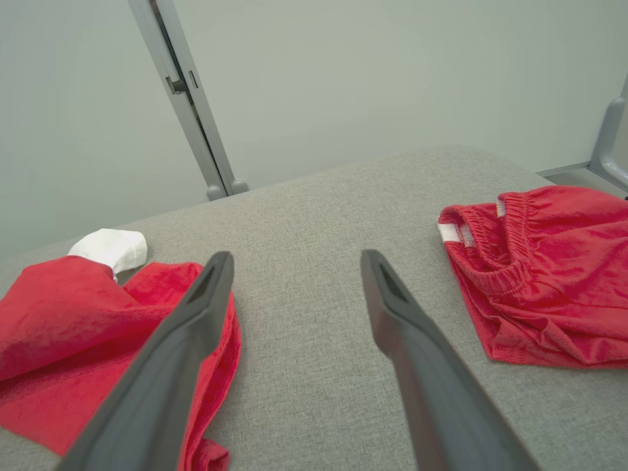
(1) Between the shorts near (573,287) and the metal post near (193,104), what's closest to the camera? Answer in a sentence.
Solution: Between the shorts near (573,287) and the metal post near (193,104), the one more in the foreground is the shorts.
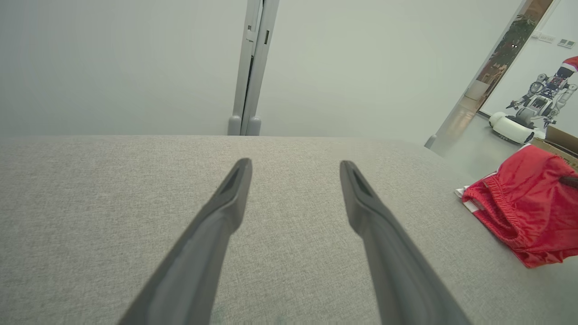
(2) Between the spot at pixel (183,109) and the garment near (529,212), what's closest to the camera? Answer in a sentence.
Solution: Between the spot at pixel (183,109) and the garment near (529,212), the one more in the foreground is the garment near (529,212).
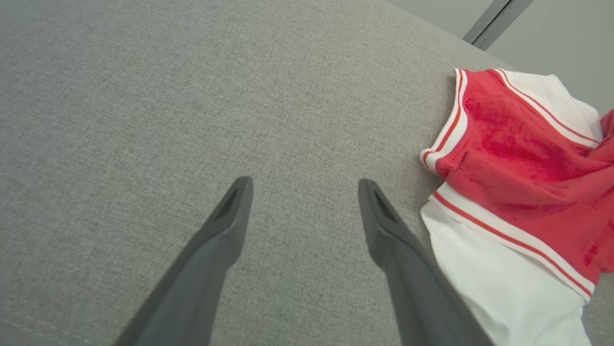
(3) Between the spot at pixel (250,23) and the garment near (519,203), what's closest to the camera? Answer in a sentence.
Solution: Between the spot at pixel (250,23) and the garment near (519,203), the one more in the foreground is the garment near (519,203).
